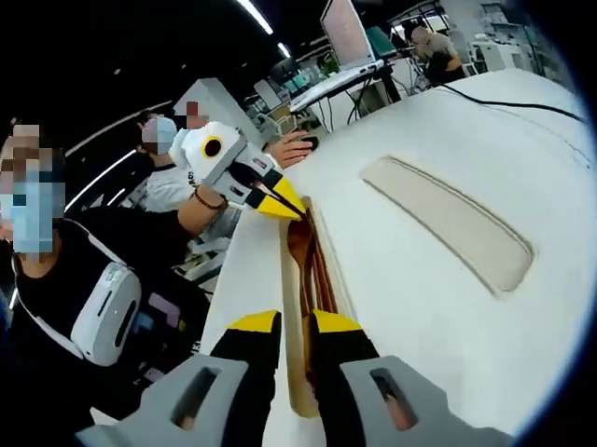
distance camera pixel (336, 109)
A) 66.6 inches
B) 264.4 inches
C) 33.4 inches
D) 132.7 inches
A
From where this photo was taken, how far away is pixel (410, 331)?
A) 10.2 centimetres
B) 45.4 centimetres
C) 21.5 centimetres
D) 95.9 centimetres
A
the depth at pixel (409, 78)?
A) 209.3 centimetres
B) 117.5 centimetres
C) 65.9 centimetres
B
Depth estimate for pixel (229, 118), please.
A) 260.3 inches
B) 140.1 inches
B
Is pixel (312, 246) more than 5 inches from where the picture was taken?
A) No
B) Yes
B
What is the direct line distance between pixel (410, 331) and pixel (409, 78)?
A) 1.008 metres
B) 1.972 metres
B
